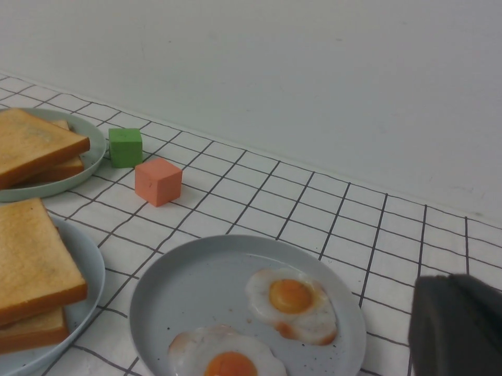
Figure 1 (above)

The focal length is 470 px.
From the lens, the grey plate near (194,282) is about 41.9 centimeters away.
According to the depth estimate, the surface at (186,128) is 67.3 centimeters from the camera.
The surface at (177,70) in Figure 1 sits 63.6 centimeters from the camera.
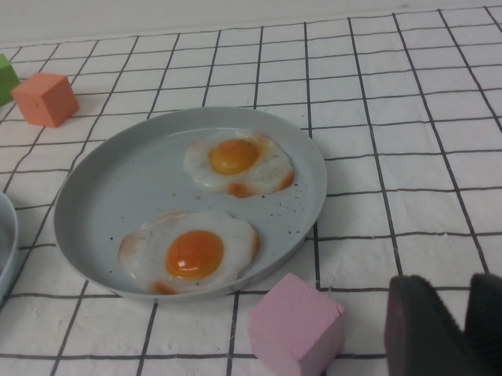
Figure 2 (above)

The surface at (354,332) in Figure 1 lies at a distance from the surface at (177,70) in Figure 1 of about 41.5 centimeters.
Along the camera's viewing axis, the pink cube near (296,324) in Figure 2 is 21.9 centimeters out.
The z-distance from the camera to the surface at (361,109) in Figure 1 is 56.8 centimeters.
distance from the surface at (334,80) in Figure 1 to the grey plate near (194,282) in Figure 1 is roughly 29.7 centimeters
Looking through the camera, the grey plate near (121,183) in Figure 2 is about 36.4 centimeters away.
